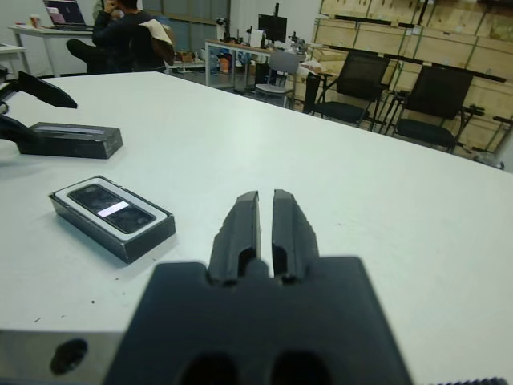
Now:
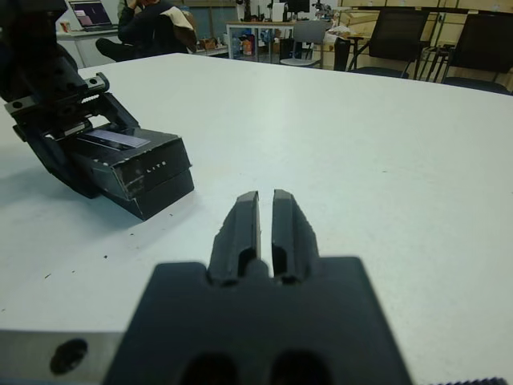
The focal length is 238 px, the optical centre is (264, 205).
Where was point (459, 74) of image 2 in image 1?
[412, 117]
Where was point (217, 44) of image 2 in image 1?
[194, 58]
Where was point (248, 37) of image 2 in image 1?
[225, 56]
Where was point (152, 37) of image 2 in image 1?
[129, 45]
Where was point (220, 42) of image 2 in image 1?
[197, 57]
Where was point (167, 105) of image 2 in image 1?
[147, 134]
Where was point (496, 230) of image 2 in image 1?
[421, 282]
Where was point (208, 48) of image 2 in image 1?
[185, 61]
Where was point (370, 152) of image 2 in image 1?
[330, 203]
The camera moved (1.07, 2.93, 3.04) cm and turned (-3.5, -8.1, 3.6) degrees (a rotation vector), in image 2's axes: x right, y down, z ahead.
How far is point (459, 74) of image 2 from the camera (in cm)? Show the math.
In image 1: (412, 117)
Lens distortion: small
With the camera's turn undone = (412, 117) rotated by (3.5, 8.1, -3.6) degrees = (461, 78)
Parallax in y = 78 - 74 = 4 px, too small to triangulate
Estimated depth ≈ 187.3 cm
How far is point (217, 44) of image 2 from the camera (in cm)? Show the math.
In image 1: (194, 58)
Lens distortion: small
With the camera's turn undone = (194, 58) rotated by (3.5, 8.1, -3.6) degrees = (218, 46)
Parallax in y = 46 - 44 = 2 px, too small to triangulate
Estimated depth ≈ 371.9 cm
